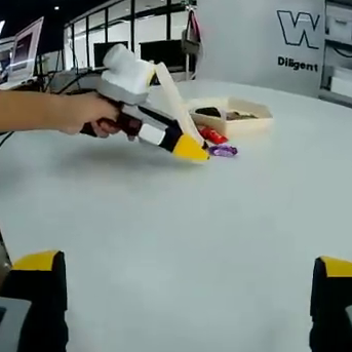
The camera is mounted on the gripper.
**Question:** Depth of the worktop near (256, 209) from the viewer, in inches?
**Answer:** Approximately 8.7 in.

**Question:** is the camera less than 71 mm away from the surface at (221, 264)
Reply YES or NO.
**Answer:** NO

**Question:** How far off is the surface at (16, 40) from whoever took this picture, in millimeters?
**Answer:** It's about 652 mm away.

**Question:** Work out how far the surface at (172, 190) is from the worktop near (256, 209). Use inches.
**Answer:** Just about 3.9 in.

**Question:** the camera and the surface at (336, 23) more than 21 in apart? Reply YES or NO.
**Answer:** YES

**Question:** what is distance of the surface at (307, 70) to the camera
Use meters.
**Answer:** 2.034 m or so.

